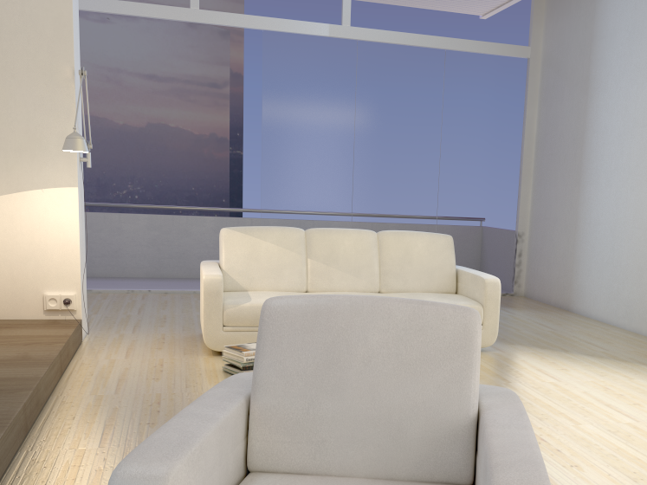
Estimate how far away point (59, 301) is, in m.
5.378
